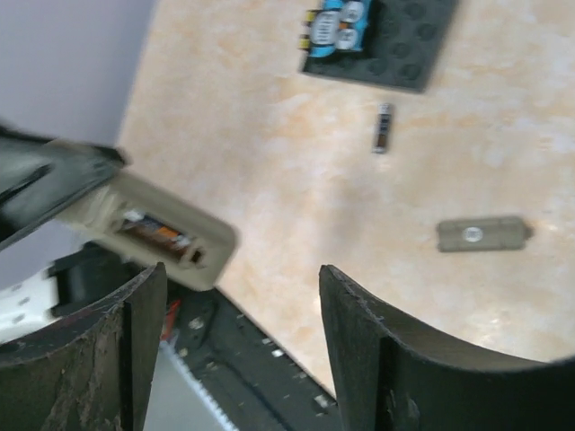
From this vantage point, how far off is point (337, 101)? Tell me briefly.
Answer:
From the viewpoint of this photo, point (337, 101) is 38.0cm away.
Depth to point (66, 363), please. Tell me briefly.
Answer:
The estimated depth of point (66, 363) from the camera is 6.3cm.
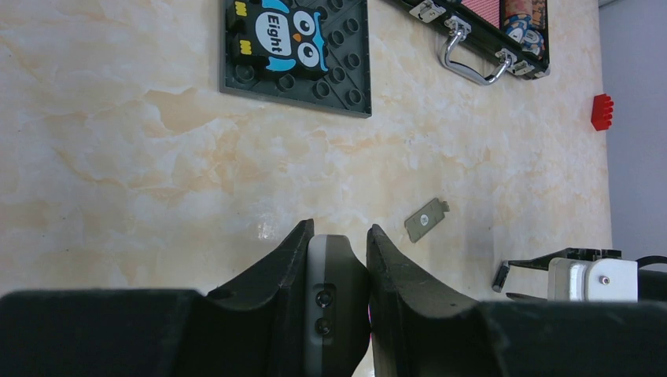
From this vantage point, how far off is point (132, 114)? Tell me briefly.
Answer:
From the viewpoint of this photo, point (132, 114) is 20.2cm away.
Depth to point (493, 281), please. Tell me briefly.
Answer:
The estimated depth of point (493, 281) from the camera is 40.7cm.
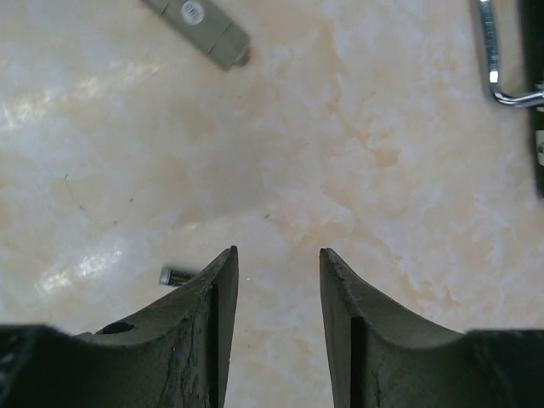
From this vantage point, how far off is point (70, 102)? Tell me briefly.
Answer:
From the viewpoint of this photo, point (70, 102) is 19.1cm away.
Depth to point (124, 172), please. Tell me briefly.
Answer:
The estimated depth of point (124, 172) from the camera is 20.6cm.
